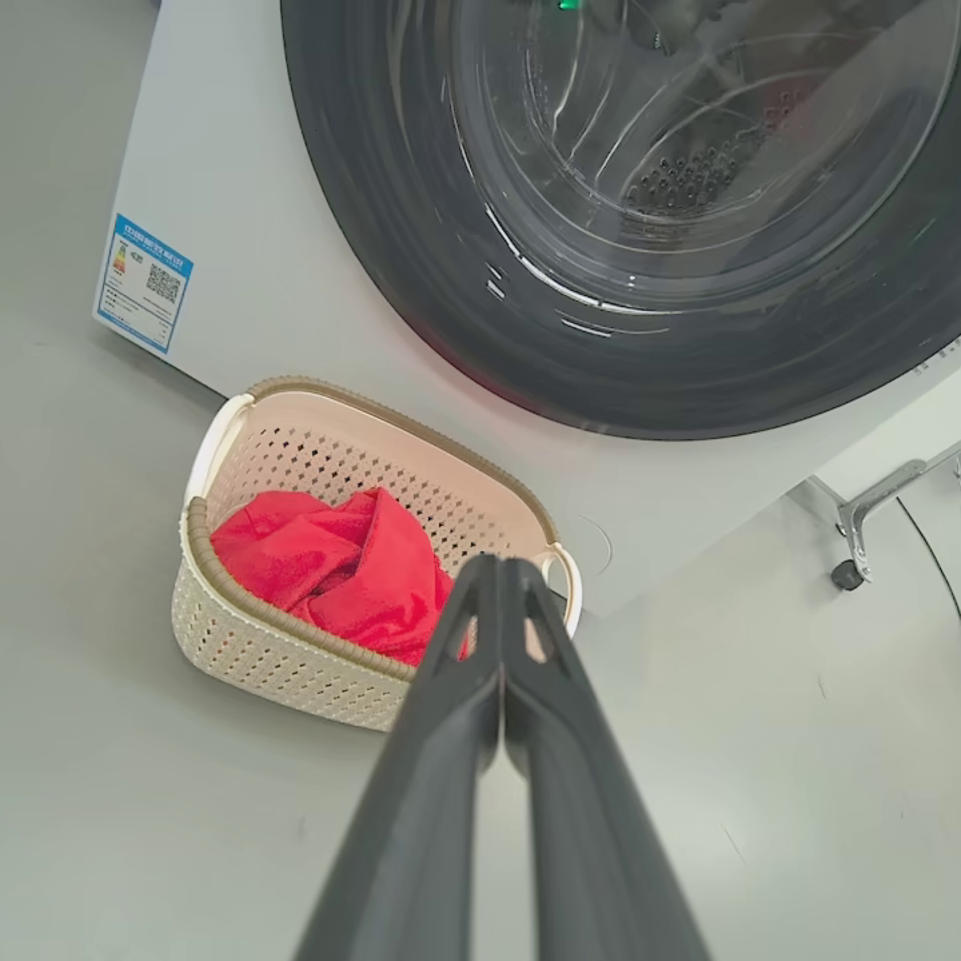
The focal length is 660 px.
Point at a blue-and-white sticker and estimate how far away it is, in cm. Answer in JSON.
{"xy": [146, 275], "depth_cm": 51.0}
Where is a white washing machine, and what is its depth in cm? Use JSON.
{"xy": [626, 228], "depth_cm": 46.3}
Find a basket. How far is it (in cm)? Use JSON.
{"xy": [306, 438], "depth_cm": 51.5}
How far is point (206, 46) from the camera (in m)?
0.397
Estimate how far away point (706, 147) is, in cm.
42.7
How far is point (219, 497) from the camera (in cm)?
46.9
